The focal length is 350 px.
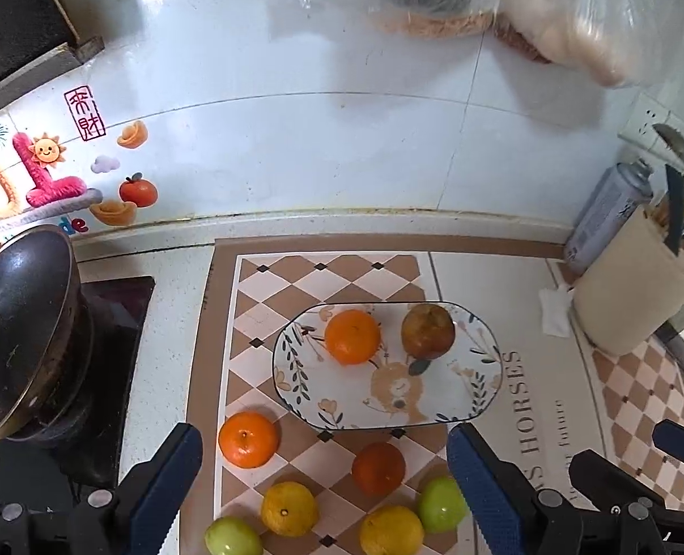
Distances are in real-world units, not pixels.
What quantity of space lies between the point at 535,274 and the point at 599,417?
257 mm

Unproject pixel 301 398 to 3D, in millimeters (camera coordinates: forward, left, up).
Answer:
(372, 45, -135)

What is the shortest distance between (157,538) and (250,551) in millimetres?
269

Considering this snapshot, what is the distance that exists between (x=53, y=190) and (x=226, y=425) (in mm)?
454

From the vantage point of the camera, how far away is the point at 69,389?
0.31 m

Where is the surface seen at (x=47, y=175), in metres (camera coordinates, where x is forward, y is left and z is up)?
(0.370, 0.436, 0.178)

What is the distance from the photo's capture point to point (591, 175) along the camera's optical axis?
45.3 cm

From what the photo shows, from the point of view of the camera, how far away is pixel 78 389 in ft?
1.05

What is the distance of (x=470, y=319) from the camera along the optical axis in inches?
17.10

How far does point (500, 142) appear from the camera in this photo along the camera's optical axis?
42.3 cm

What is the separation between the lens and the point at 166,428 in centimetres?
35.2

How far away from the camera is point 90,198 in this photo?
43.0 centimetres

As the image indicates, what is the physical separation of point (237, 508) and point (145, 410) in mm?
172

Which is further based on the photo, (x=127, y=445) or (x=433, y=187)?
(x=433, y=187)

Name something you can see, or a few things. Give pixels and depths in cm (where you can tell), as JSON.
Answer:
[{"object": "wok", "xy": [5, 336]}, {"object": "plate", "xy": [482, 393], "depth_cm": 38.0}]

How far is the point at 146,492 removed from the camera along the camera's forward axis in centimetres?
6.5

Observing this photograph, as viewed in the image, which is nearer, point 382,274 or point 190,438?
point 190,438

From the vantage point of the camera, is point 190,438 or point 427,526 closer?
point 190,438
